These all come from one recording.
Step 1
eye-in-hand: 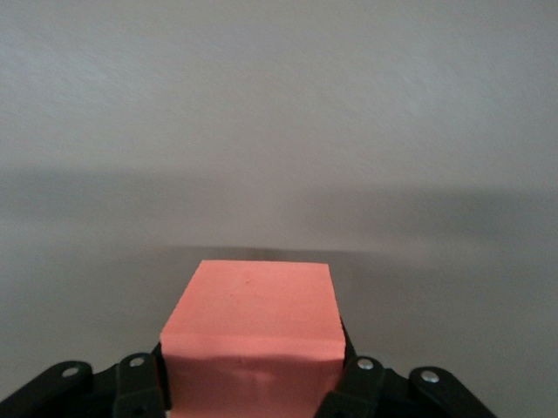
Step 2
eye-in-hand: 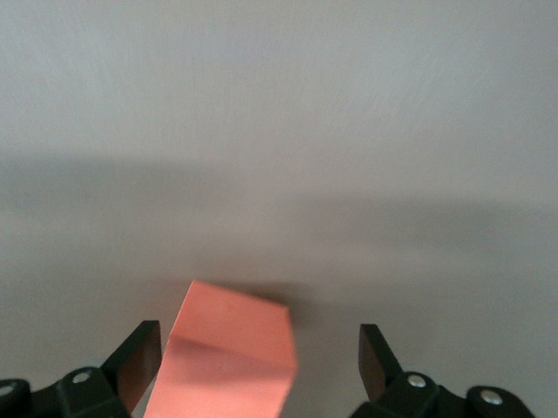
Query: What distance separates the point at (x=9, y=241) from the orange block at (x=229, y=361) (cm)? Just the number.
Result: 15.3
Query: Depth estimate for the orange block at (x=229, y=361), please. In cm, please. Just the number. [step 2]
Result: 15.9
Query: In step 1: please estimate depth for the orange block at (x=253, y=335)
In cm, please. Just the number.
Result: 11.1
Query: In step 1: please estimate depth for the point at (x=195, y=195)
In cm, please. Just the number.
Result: 21.1
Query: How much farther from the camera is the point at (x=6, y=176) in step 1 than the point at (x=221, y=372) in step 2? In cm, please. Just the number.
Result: 4.5
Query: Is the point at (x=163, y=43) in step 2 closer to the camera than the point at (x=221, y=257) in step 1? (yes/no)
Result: Yes.
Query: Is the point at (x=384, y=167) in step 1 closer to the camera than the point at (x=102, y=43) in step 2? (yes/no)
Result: No.
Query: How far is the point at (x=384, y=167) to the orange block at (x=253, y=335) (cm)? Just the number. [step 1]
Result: 14.2
